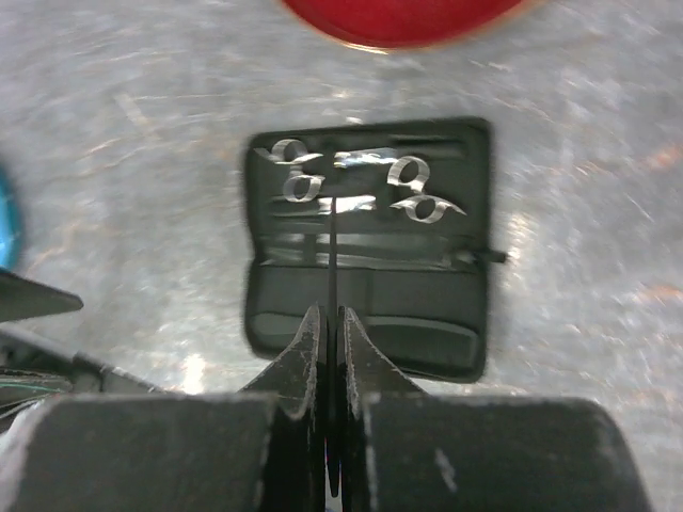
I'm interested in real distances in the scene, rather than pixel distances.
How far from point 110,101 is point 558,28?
421mm

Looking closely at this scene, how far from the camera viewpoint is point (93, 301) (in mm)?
512

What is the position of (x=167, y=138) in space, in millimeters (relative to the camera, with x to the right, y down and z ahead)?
(-175, -121, 422)

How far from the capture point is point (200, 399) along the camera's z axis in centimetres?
3.4

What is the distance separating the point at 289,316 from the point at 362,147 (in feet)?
0.546

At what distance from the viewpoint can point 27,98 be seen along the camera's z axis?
0.470m

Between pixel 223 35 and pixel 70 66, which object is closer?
pixel 223 35

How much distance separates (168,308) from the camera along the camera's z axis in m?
0.475

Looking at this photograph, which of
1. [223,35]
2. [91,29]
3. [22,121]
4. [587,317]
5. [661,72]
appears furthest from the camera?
[22,121]

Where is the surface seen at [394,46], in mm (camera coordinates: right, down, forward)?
(42, -161, 317)

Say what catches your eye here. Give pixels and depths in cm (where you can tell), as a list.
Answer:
- comb (333, 256)
- case (427, 320): 35.0 cm

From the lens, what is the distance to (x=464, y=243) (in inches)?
13.51

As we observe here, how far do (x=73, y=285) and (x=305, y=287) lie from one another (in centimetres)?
32.7

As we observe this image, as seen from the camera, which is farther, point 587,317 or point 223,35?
point 223,35

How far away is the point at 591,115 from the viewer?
300 millimetres

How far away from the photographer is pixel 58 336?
0.550m

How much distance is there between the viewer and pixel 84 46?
0.428 metres

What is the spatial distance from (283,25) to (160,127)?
16.3 centimetres
